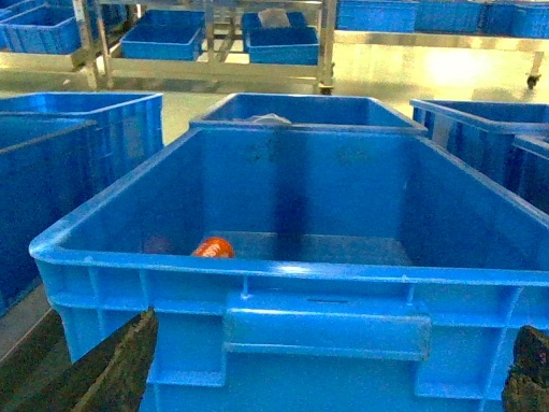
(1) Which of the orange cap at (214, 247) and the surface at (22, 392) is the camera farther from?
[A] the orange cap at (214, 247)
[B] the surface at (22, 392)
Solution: A
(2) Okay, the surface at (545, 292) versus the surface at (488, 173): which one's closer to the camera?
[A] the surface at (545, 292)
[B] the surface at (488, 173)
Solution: A
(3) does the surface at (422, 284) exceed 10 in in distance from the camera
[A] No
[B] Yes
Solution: A
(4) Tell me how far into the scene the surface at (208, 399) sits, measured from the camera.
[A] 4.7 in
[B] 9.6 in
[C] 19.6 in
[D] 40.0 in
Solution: B
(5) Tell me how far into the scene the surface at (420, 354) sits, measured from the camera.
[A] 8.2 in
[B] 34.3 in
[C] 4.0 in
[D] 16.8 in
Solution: A
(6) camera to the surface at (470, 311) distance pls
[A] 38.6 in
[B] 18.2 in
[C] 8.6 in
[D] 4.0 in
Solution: C
